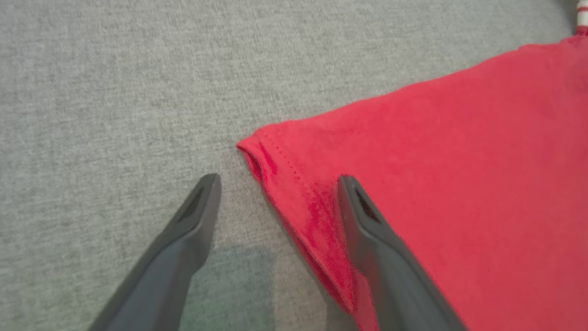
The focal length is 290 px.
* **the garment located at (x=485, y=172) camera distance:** 5.4 in
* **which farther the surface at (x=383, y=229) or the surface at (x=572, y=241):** the surface at (x=572, y=241)
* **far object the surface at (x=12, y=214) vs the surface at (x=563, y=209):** the surface at (x=563, y=209)
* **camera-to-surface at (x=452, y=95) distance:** 5.8 in
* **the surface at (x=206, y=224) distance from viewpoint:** 3.2 in
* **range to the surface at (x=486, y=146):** 5.6 in
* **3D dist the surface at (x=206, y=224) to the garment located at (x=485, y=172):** 5.0 in
